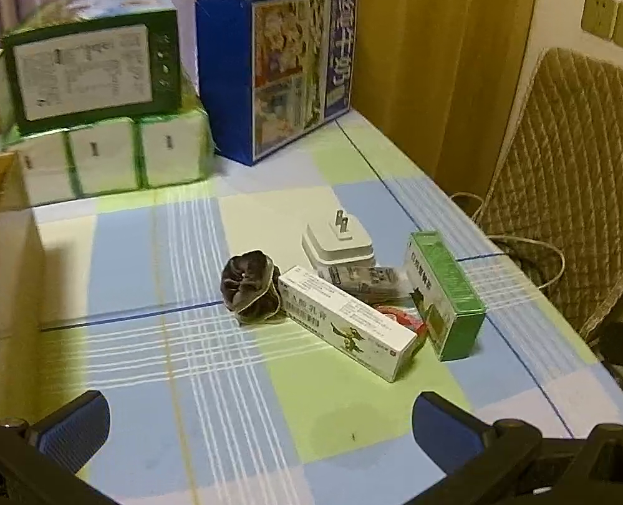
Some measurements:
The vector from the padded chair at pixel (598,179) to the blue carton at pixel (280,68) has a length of 626 mm.
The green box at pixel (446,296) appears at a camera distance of 373 mm.
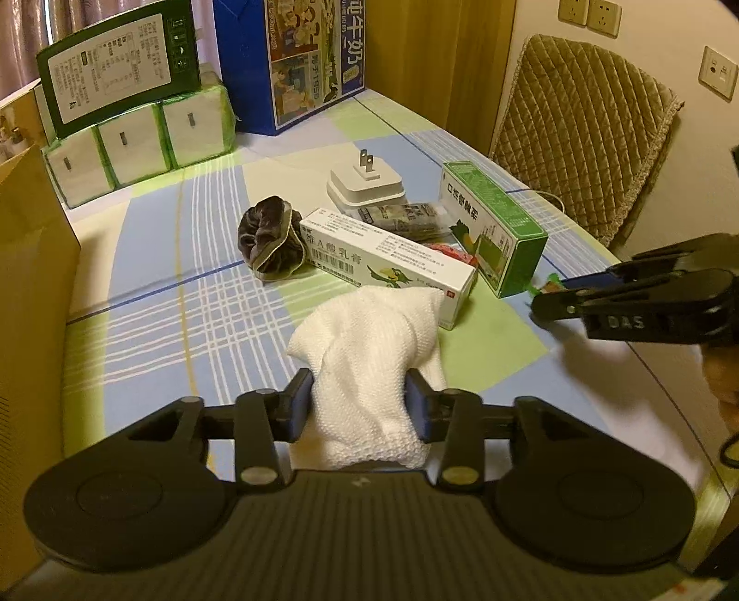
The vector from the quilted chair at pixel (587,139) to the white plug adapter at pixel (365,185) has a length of 628 mm.
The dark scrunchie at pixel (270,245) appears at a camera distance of 234 mm.
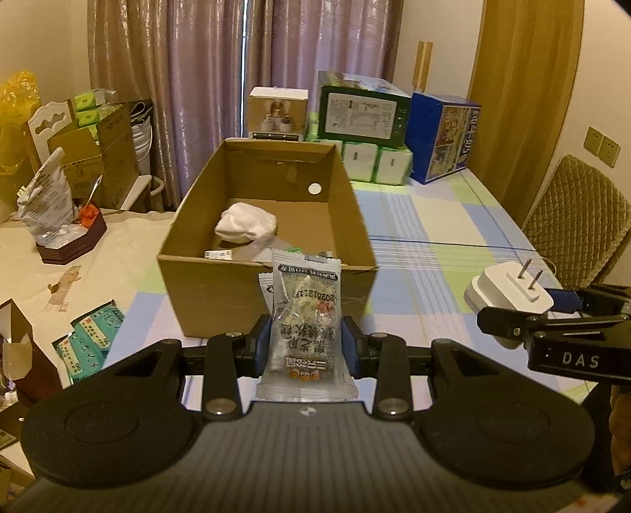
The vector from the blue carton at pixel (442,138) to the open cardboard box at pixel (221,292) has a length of 659 mm.
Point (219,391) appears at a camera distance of 66 mm.
